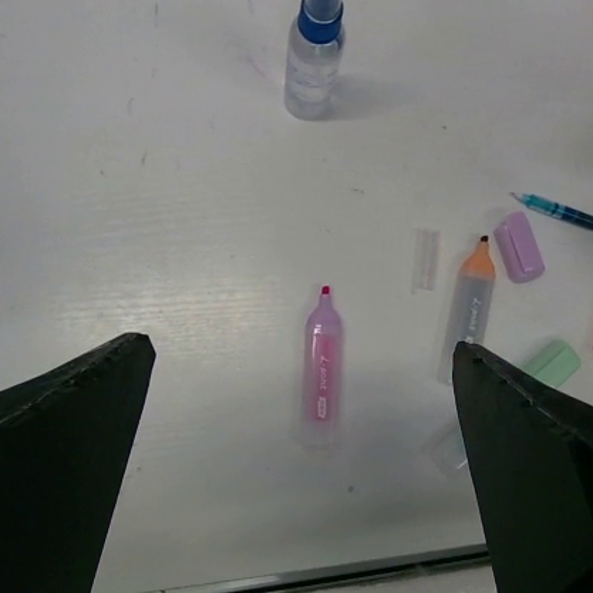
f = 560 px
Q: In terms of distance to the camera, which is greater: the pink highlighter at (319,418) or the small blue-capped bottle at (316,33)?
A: pink highlighter
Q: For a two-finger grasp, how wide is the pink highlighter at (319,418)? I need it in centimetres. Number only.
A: 2.3
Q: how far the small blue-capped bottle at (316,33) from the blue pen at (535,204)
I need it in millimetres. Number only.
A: 195
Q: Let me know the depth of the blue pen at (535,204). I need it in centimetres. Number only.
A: 38.6
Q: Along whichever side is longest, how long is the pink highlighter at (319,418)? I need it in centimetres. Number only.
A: 10.2
